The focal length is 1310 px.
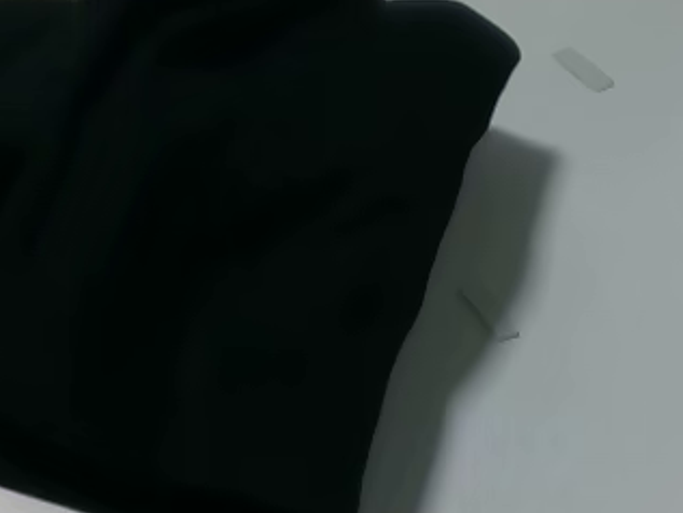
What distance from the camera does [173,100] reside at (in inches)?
17.54

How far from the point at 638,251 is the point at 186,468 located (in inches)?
8.13

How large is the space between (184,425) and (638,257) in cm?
19.8

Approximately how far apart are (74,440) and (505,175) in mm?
213

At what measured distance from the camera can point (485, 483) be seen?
17.27 inches

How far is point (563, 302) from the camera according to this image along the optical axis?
1.615ft

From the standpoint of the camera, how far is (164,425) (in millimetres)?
413

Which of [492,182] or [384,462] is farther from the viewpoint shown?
[492,182]

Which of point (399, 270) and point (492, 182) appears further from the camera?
point (492, 182)

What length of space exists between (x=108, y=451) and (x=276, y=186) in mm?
102

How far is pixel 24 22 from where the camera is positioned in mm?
548

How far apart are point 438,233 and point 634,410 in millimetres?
94

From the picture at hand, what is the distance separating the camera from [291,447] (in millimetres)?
399

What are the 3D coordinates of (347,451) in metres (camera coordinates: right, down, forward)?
(0.002, 0.060, 0.404)

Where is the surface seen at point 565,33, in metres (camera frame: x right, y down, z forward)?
(0.104, -0.104, 0.602)

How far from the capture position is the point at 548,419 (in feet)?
1.496

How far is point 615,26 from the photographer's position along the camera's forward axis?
606 mm

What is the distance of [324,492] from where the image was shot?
39.3 centimetres

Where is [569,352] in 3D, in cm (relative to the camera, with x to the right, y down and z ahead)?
(8.4, 3.5, 47.6)

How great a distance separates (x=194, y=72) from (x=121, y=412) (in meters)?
0.119
